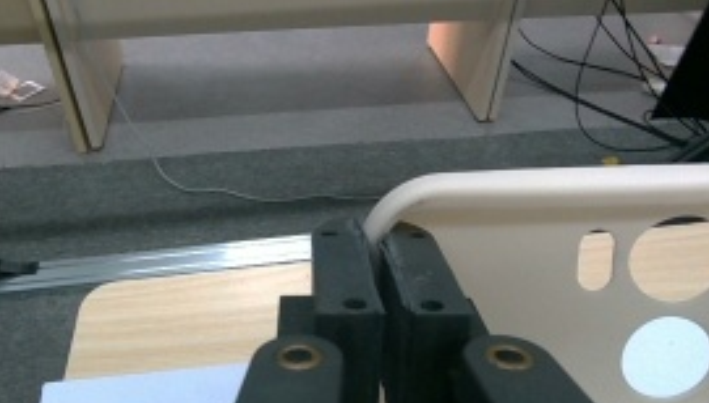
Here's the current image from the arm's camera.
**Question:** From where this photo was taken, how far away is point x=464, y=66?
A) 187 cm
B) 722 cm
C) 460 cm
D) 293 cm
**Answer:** A)

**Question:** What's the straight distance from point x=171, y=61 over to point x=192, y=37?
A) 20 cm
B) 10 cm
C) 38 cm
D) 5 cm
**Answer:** A)

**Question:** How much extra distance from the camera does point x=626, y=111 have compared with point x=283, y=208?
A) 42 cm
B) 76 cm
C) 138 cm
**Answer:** A)

